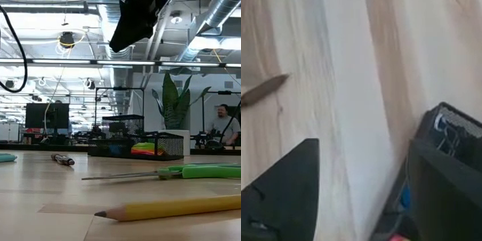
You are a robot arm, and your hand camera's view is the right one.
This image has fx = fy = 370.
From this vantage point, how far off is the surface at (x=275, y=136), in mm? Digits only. 322
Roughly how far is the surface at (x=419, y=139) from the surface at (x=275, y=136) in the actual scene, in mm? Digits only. 127
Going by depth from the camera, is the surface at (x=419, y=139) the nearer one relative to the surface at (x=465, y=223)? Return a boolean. False
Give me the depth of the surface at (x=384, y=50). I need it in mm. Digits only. 370
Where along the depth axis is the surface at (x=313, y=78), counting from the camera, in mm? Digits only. 344
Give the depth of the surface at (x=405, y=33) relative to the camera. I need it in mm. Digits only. 381
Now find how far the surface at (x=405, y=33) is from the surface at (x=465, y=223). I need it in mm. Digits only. 327
